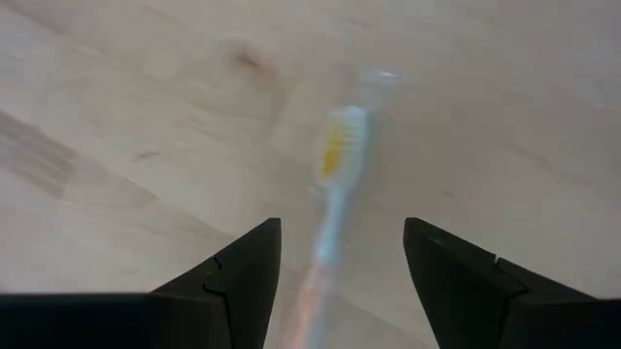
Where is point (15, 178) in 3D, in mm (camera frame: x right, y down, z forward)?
(-153, 2, 159)

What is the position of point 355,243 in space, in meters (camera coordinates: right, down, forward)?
(0.021, 0.033, 0.150)

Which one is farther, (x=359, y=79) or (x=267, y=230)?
(x=359, y=79)

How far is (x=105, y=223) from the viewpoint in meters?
0.16

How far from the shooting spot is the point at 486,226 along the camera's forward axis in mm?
141

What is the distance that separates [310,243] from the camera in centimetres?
15.3

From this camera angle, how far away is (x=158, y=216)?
0.16 metres

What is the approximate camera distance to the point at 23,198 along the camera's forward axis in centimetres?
16.2

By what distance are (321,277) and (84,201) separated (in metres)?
0.13

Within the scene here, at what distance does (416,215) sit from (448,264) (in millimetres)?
67

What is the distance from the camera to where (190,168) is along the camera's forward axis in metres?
0.15

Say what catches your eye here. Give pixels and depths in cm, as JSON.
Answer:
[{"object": "loose toothbrush", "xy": [330, 198], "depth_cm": 14.6}]

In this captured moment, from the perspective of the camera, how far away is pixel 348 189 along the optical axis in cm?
14.4

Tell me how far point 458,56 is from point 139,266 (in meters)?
0.18

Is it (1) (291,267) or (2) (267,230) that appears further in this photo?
(1) (291,267)

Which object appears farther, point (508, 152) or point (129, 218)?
point (129, 218)

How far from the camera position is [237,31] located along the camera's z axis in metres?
0.13

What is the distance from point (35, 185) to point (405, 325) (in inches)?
7.99
